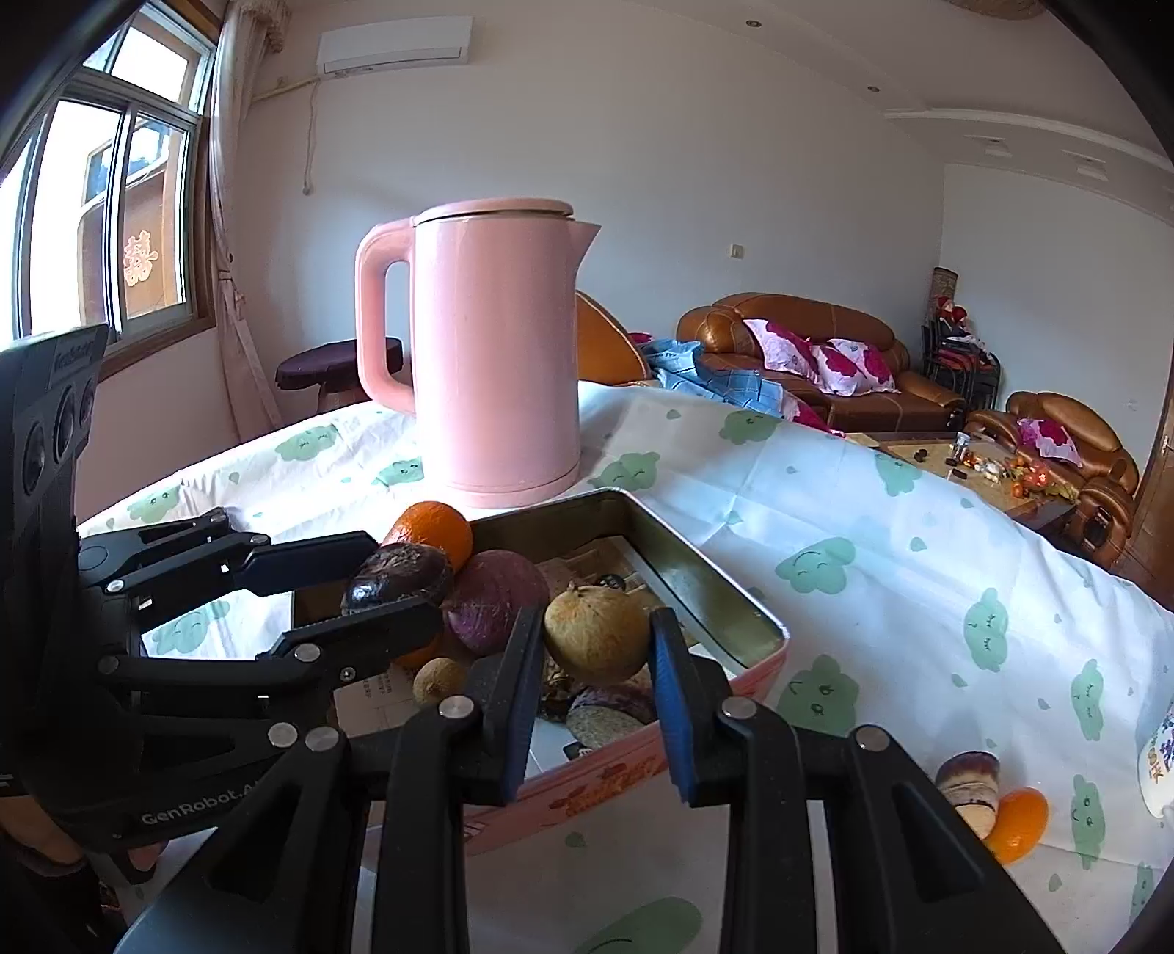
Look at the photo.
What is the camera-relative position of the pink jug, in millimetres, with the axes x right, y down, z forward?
(-63, -157, 262)

